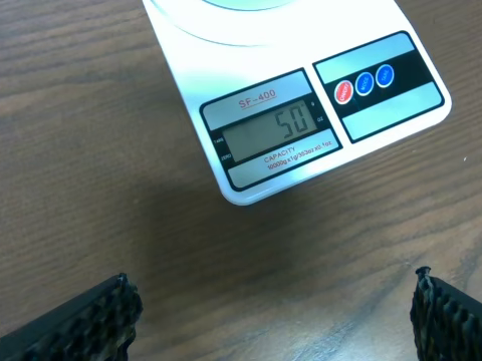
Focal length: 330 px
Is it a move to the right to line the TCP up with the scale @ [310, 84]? yes
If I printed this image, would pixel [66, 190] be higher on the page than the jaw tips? yes
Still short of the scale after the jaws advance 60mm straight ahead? yes
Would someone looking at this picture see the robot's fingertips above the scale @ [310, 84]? no
